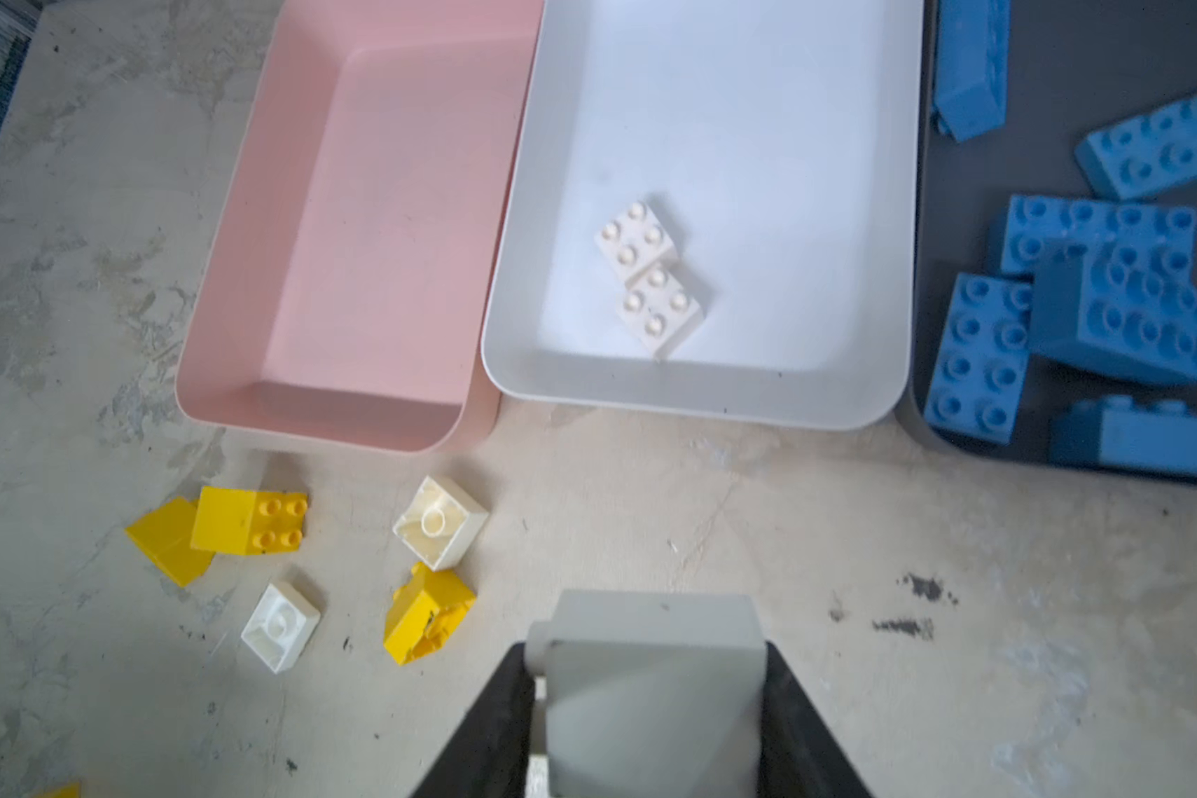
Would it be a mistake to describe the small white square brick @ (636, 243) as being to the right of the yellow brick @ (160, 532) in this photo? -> No
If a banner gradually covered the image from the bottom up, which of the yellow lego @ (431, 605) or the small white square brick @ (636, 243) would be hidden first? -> The yellow lego
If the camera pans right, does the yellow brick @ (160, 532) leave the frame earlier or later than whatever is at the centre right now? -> Earlier
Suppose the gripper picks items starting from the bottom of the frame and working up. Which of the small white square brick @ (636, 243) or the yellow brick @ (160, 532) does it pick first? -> The yellow brick
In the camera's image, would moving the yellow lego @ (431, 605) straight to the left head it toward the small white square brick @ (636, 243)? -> No
